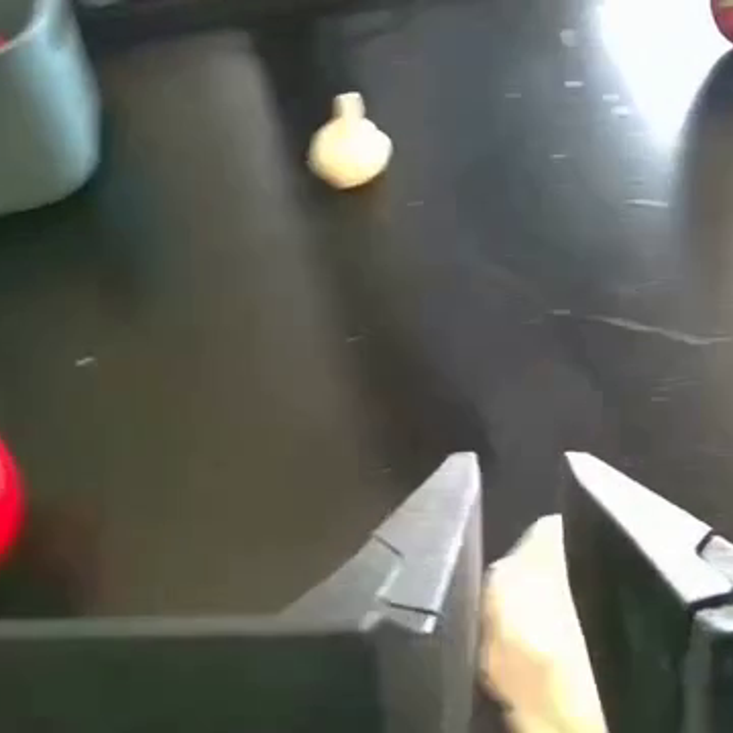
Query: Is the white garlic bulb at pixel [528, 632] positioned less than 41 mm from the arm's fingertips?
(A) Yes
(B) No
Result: (B) No
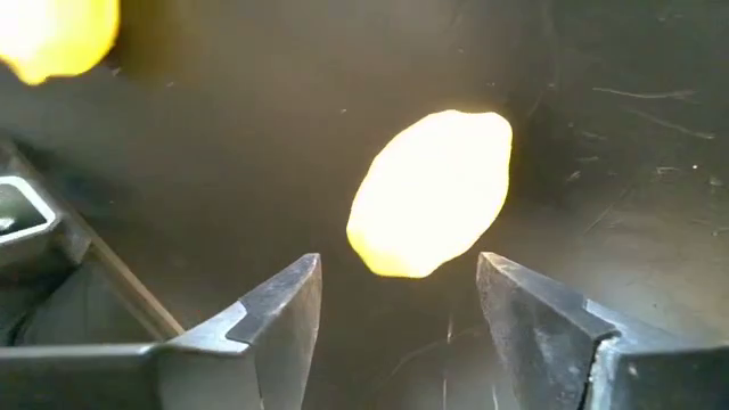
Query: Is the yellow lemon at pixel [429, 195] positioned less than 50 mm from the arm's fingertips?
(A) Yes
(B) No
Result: (A) Yes
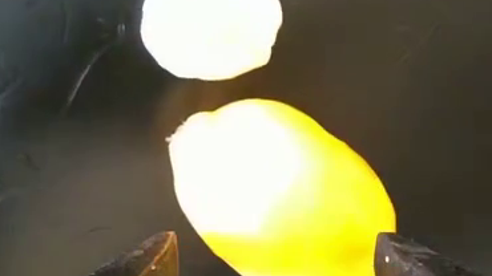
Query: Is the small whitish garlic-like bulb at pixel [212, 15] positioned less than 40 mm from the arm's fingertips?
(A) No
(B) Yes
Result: (A) No
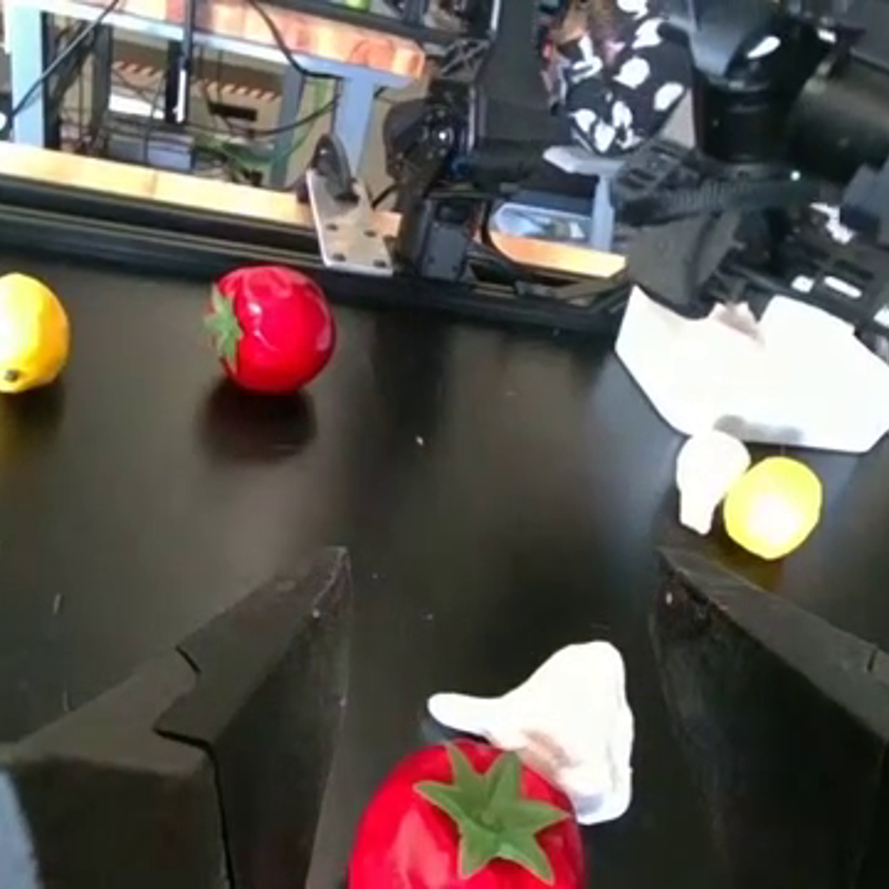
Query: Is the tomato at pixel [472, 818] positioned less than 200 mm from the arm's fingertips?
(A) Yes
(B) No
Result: (A) Yes
